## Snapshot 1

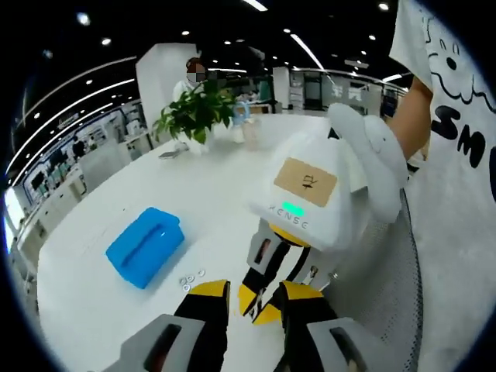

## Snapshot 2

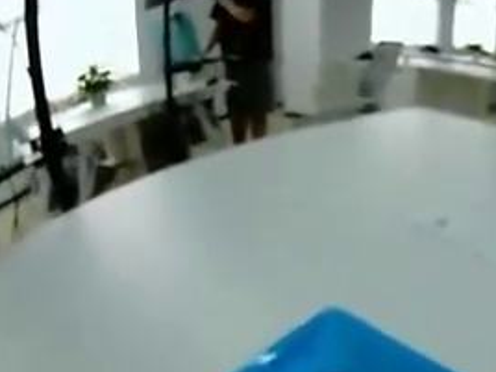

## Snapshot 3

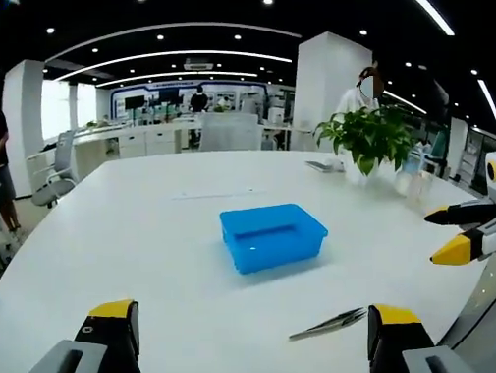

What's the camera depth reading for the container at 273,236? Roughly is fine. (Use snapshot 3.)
About 0.41 meters.
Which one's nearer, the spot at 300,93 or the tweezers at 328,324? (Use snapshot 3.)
The tweezers at 328,324.
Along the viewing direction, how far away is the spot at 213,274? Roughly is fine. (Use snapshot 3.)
About 0.31 meters.
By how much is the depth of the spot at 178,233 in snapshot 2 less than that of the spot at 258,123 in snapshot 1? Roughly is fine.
0.16 meters.
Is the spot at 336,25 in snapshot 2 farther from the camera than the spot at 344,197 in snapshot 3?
Yep.
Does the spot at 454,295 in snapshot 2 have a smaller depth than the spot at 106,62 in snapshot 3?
Yep.
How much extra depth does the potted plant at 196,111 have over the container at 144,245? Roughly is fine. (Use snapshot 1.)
About 0.24 meters.
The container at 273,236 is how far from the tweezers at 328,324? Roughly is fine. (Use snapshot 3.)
About 0.22 meters.
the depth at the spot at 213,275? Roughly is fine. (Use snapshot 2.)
About 0.37 meters.
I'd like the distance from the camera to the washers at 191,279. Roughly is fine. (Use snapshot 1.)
About 0.25 meters.
